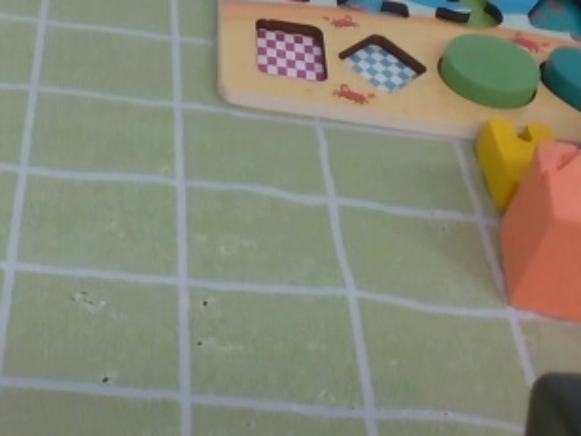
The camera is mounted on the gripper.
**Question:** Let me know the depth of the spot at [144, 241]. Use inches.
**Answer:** About 13.9 inches

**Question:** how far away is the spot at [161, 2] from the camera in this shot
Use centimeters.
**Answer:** About 46.3 centimeters

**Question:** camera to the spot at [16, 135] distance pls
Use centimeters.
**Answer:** About 37.5 centimeters

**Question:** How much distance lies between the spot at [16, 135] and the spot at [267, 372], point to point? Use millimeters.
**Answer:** About 121 millimeters

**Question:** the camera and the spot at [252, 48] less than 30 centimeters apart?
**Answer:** No

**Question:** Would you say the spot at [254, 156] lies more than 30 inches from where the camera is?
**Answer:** No

